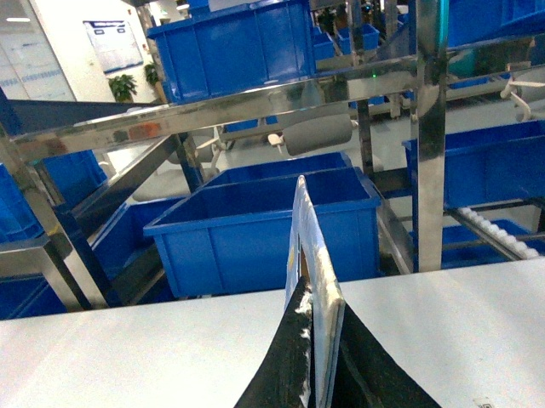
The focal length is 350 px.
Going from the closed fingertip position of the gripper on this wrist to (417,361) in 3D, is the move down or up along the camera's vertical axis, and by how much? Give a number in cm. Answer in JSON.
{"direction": "down", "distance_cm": 17.9}

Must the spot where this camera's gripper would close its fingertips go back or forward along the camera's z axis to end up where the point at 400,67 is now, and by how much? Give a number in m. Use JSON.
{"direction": "forward", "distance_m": 0.340}

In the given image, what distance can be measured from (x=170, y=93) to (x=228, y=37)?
180 millimetres

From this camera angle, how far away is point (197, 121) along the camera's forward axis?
0.506 meters

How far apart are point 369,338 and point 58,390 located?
635 mm

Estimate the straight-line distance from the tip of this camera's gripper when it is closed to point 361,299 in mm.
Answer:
498

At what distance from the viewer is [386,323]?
519mm

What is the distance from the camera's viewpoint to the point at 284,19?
695 mm

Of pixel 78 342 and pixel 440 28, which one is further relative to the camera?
pixel 78 342

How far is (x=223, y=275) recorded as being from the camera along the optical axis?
713 millimetres

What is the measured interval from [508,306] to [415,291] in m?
0.129

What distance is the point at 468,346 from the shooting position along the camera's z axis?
46.0 cm

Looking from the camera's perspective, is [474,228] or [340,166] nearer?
[474,228]

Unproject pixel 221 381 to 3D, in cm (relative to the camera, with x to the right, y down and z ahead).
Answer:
(-8.6, 24.4, 48.8)

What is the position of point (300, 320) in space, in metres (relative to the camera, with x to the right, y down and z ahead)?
(0.004, 0.024, 0.076)

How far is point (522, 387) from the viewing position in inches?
15.85

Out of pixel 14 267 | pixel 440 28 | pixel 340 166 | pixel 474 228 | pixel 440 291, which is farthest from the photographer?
pixel 340 166

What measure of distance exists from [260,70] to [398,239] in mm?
488

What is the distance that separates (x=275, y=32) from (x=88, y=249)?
57.6 cm

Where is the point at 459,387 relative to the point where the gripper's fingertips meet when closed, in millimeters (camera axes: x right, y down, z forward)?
(208, 193, 317)

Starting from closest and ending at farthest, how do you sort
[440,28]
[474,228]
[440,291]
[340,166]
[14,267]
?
[440,28]
[440,291]
[14,267]
[474,228]
[340,166]

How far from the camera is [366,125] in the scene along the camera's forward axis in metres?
1.141

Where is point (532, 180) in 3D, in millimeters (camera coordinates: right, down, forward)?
(685, -85, 932)

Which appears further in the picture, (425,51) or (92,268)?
(92,268)

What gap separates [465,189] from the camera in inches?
37.65

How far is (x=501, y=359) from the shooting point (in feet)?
1.432
